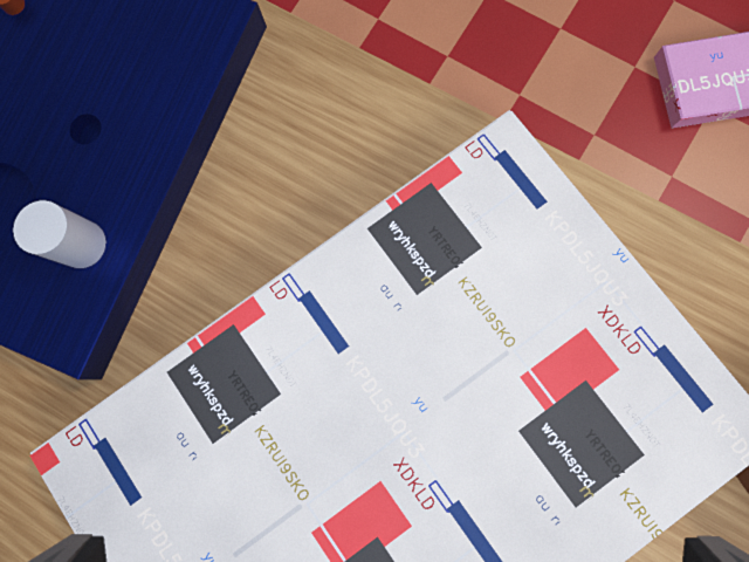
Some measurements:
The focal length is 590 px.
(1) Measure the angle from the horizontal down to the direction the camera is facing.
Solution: Approx. 80°.
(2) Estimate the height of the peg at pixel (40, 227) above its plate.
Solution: Approx. 1 inch.
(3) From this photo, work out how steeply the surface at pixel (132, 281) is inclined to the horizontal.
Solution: Approx. 90°.
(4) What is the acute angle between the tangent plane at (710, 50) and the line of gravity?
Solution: Approx. 90°.
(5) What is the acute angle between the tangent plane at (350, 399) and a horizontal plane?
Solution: Approx. 0°.
